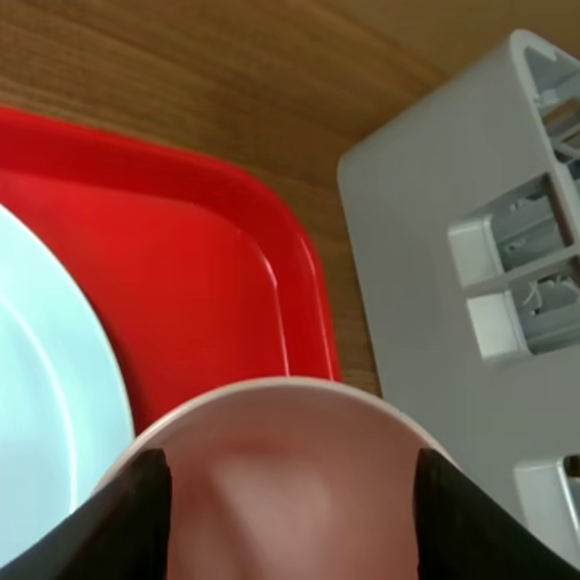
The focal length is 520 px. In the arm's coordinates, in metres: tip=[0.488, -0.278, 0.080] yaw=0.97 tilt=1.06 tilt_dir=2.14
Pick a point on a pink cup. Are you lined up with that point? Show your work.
Pink cup: pixel (290, 450)
Where the gripper would land if lowered vertically: (237, 487)
Gap right in the image ~ 0.007 m
Gap up in the image ~ 0.007 m
Image right, in the arm's axes = (cos(yaw), sin(yaw)) = (cos(0.97), sin(0.97)) = (0.565, 0.825)
Image up, in the arm's axes = (-sin(yaw), cos(yaw)) = (-0.825, 0.565)
Move = gap right * image right + gap up * image up = 0.007 * (0.565, 0.825) + 0.007 * (-0.825, 0.565) = (-0.002, 0.010) m
Target = tip + move = (0.488, -0.278) + (-0.002, 0.010) = (0.486, -0.268) m
Length of the move = sqrt((-0.002)**2 + 0.010**2) = 0.010 m
Lined up (within 0.02 m)? 0.010 < 0.02, so yes
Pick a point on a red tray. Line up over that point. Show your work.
Red tray: pixel (176, 239)
Where the gripper would land if lowered vertically: (237, 487)
Gap right in the image ~ 0.001 m
Gap up in the image ~ 0.094 m
Image right, in the arm's axes = (cos(yaw), sin(yaw)) = (cos(0.97), sin(0.97)) = (0.565, 0.825)
Image up, in the arm's axes = (-sin(yaw), cos(yaw)) = (-0.825, 0.565)
Move = gap right * image right + gap up * image up = 0.001 * (0.565, 0.825) + 0.094 * (-0.825, 0.565) = (-0.077, 0.054) m
Target = tip + move = (0.488, -0.278) + (-0.077, 0.054) = (0.411, -0.224) m
Length of the move = sqrt((-0.077)**2 + 0.054**2) = 0.094 m
Lined up before moving (within 0.02 m)? 0.094 >= 0.02, so no
